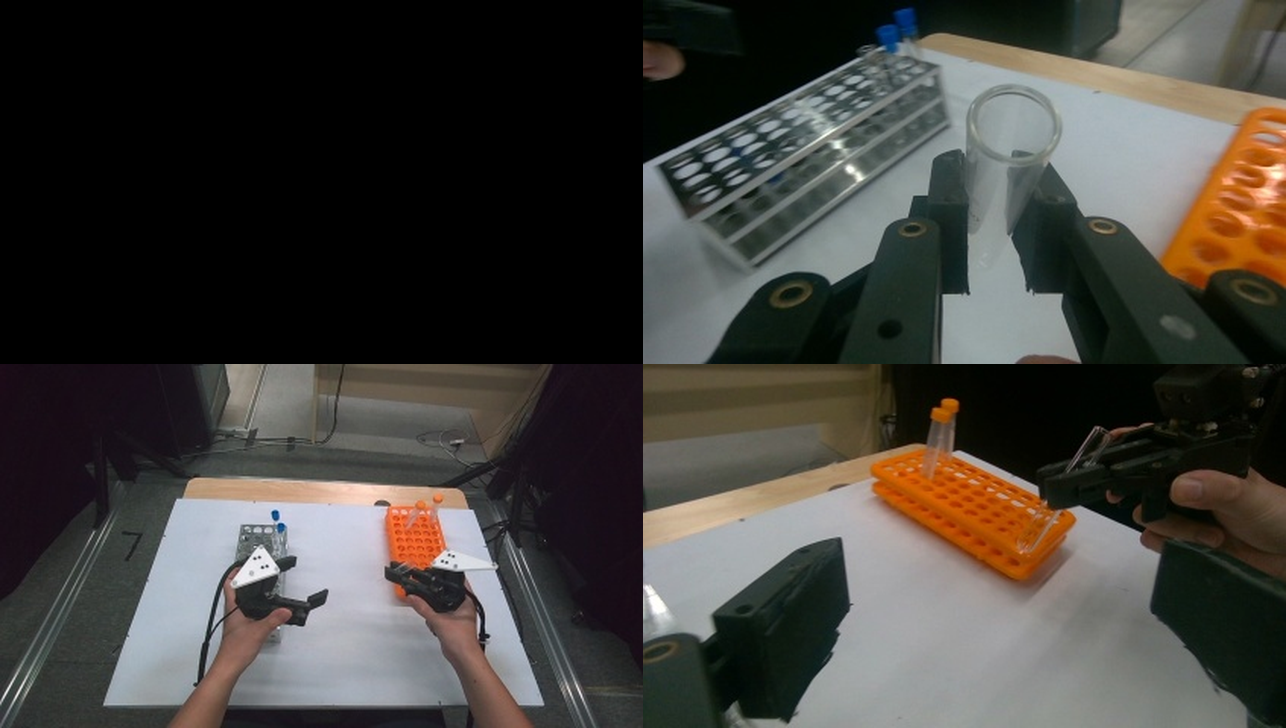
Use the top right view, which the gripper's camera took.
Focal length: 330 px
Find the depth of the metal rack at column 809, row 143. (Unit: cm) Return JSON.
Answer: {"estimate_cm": 26.6}
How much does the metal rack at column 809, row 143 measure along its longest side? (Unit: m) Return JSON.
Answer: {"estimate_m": 0.240}
